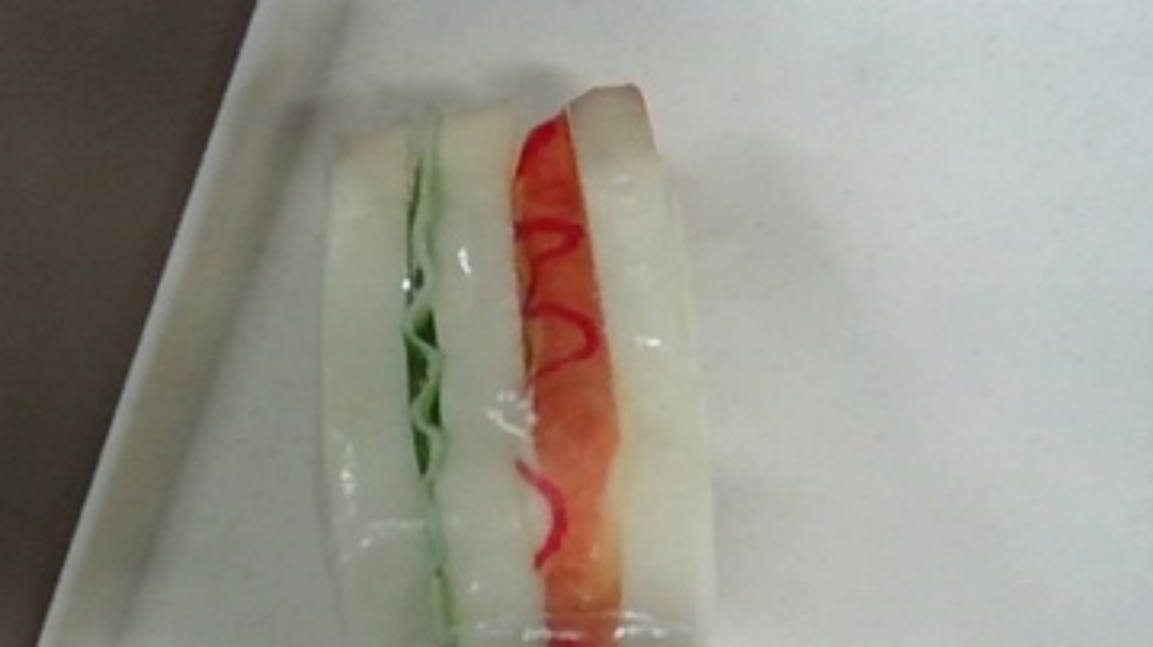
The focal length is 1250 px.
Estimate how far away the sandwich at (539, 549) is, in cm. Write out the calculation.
Physical size: about 4.2 cm
Edge pixels: (334, 569), (713, 533)
Apparent size = sqrt((713 - 334)^2 + (569 - 533)^2) = 381 px
Distance = focal length * physical size / apparent size = 1250 * 4.2 / 381 = 13.8 cm
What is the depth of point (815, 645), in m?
0.25
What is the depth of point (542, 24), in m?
0.20
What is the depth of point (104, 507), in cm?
23.3
